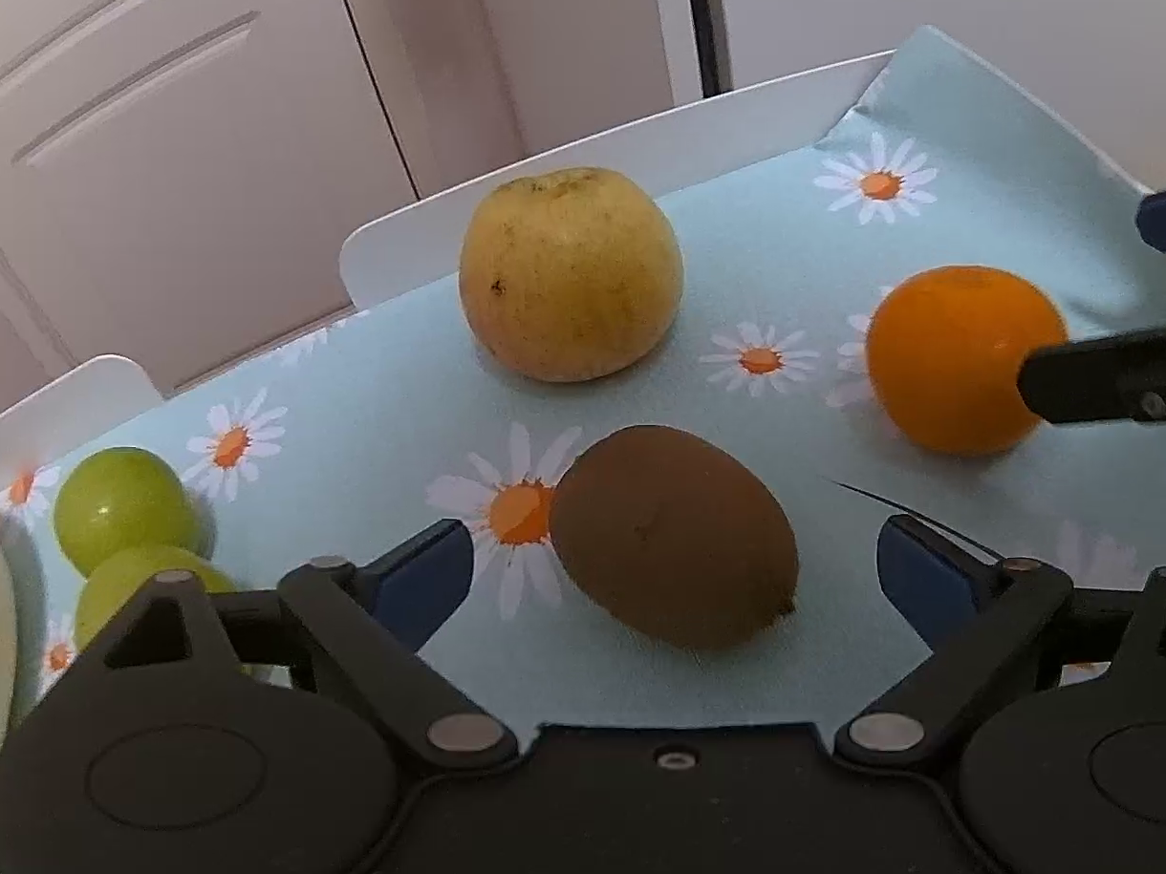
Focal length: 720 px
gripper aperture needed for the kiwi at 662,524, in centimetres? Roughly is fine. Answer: 6 cm wide.
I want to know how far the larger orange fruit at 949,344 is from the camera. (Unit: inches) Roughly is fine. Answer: I'd say 7 in.
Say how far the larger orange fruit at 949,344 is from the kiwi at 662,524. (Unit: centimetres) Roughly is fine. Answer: They're about 9 cm apart.
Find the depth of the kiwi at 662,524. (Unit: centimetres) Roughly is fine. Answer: Its depth is about 15 cm.
